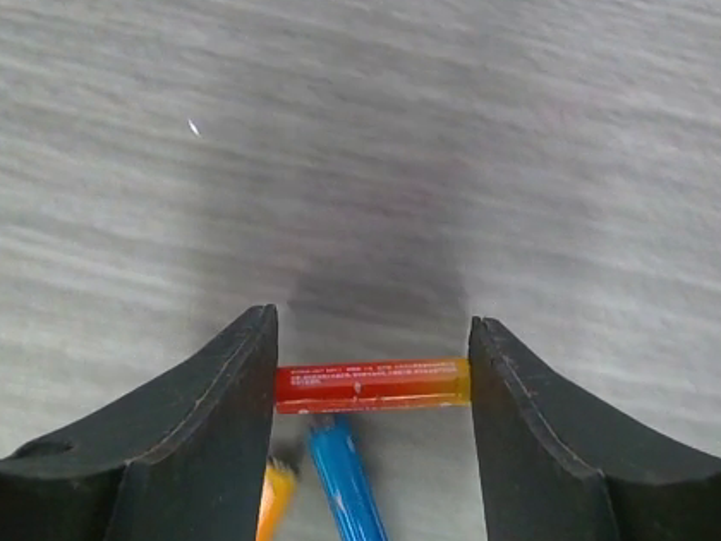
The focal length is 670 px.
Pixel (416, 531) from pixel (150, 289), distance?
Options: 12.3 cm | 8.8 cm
8.8 cm
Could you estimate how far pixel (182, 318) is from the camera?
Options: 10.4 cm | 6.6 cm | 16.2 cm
16.2 cm
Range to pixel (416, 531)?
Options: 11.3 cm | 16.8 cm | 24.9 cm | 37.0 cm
16.8 cm
